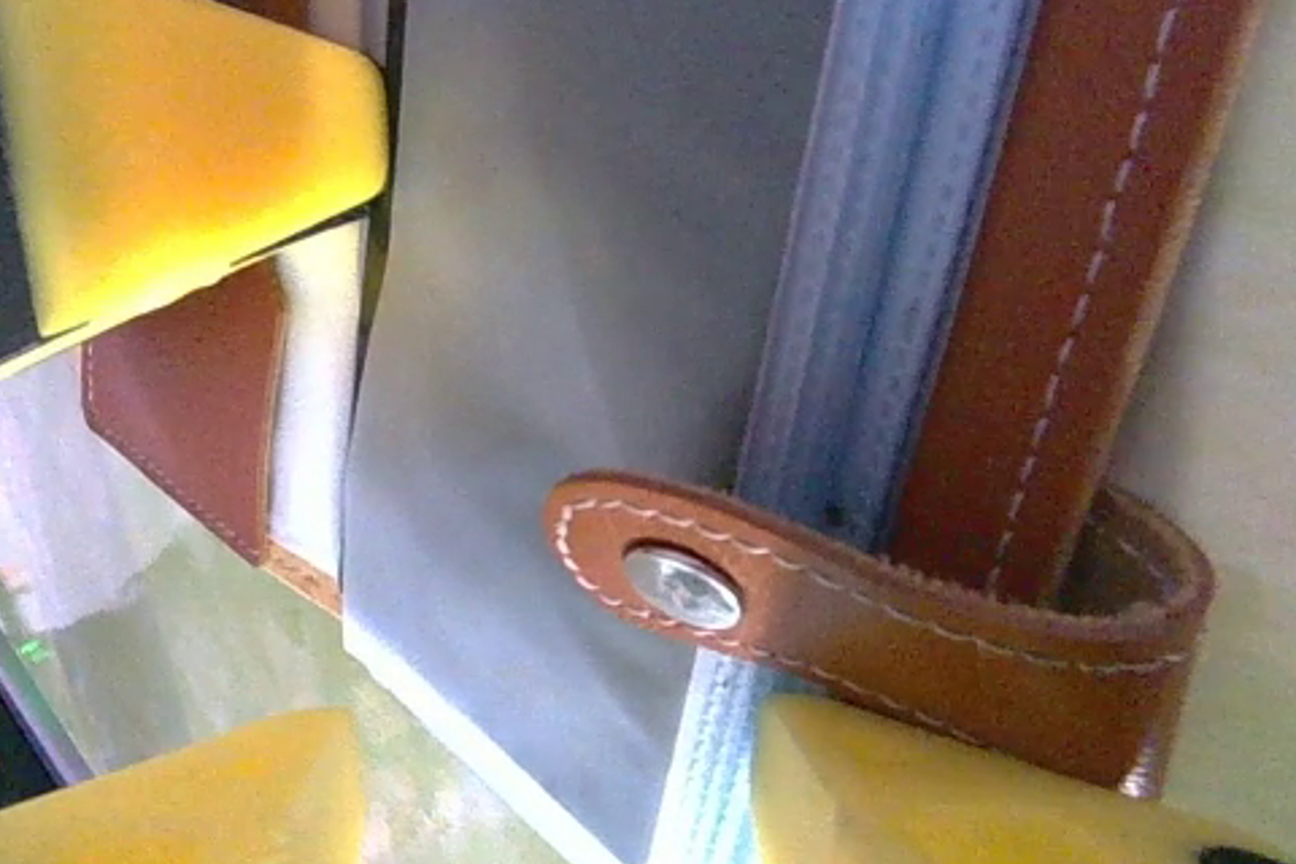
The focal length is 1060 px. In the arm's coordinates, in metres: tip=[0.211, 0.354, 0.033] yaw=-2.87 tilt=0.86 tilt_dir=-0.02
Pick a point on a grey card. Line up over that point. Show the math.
Grey card: at (587, 311)
Spot straight below the gripper: (620, 716)
Gap right in the image ≈ -0.004 m
Gap up in the image ≈ 0.038 m
Image right, in the arm's axes = (cos(yaw), sin(yaw)) = (cos(-2.87), sin(-2.87)) = (-0.963, -0.268)
Image up, in the arm's axes = (-sin(yaw), cos(yaw)) = (0.268, -0.963)
Move = gap right × image right + gap up × image up = -0.004 × (-0.963, -0.268) + 0.038 × (0.268, -0.963) = (0.014, -0.036) m
Goal = tip + move = (0.211, 0.354) + (0.014, -0.036) = (0.225, 0.318) m
Distance to move = √(0.014² + (-0.036)²) = 0.039 m
Lined up already (within 0.02 m)? 0.039 ≥ 0.02, so no
